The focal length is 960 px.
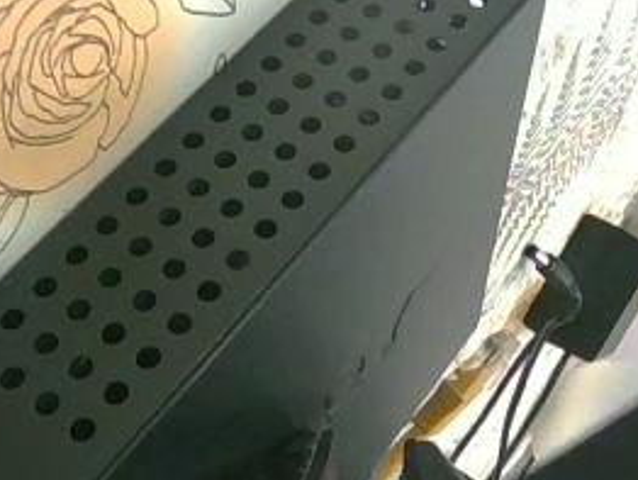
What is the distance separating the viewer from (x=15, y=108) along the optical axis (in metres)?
0.096

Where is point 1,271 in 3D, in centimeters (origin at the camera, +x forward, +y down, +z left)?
(10.6, 0.4, 3.5)

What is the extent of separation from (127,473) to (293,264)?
29 millimetres

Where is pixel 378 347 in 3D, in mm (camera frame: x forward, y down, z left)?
(152, 17, -10)

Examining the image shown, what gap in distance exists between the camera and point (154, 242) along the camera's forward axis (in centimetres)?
10.7

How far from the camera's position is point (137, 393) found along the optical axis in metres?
0.098

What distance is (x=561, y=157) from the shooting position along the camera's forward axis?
321mm

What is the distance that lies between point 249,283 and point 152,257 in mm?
11

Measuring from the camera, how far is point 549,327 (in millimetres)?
412

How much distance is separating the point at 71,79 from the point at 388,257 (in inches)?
2.06

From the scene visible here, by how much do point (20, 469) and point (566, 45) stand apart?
20.1 centimetres

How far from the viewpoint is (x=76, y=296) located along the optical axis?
0.339 feet

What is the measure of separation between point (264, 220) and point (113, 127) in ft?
0.065

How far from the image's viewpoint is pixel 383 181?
118mm

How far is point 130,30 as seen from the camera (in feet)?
0.345

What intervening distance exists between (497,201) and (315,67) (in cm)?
6.1

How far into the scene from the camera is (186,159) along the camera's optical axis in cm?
11.3

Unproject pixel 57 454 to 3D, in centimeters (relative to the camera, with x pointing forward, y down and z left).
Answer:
(9.4, 2.1, 2.6)
